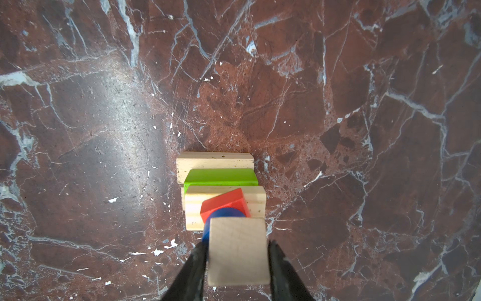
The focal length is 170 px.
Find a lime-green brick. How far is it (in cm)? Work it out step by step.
Position in the image: (221, 175)
Endpoints: (184, 182), (255, 174)
Size in pixels = √((255 − 184)² + (182 − 174)²) = 71 px
Actual size ≈ 6.1 cm
Depth = focal length × actual size ÷ size in pixels = 170 × 6.1 ÷ 71 = 14.6 cm
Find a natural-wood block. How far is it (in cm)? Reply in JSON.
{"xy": [238, 250], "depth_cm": 8.5}
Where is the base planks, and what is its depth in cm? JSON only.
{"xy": [213, 160], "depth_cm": 16.3}
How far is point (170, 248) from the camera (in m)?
0.219
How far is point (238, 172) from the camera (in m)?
0.154
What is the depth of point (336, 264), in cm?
24.1
